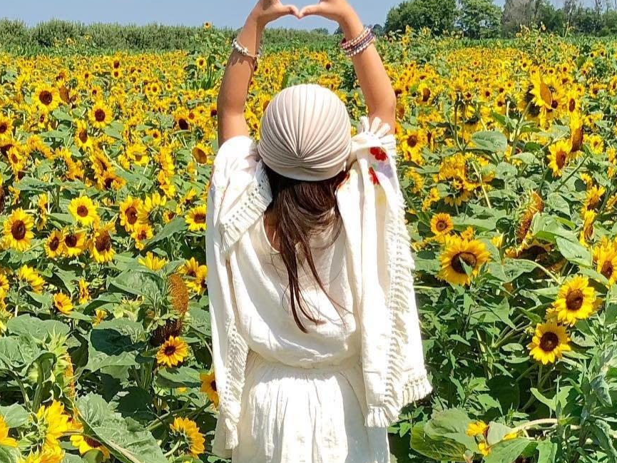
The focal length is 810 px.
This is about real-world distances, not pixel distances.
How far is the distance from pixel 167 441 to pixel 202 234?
972 millimetres

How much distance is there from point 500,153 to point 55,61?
27.1ft

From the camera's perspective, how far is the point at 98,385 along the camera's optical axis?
2169 millimetres

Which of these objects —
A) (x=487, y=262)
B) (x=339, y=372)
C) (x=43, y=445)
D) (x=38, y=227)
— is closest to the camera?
(x=43, y=445)

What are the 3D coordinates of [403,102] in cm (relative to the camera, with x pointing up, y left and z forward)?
(63, -46, 390)

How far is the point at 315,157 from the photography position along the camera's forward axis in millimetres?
1449

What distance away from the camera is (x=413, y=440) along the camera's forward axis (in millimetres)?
1695

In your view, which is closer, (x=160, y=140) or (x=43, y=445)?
(x=43, y=445)

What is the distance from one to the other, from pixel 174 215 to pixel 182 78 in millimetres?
4686

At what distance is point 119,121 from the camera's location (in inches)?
176

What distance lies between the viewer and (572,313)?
1.92 meters

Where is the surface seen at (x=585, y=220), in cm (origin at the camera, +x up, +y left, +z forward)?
(3, -81, 237)

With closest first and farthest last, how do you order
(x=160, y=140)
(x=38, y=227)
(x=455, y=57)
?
(x=38, y=227) → (x=160, y=140) → (x=455, y=57)

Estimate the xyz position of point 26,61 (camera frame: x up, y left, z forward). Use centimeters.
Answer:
(188, 312, 899)

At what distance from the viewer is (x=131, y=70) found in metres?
7.43

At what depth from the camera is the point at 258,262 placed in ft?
5.13

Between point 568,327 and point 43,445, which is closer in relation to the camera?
point 43,445

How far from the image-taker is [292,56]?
11.0 meters

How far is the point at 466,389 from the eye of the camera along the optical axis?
1997mm

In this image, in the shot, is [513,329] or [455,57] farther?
[455,57]

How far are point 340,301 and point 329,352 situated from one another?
107 millimetres

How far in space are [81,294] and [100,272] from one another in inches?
9.1

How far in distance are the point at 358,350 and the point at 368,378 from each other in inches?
3.8
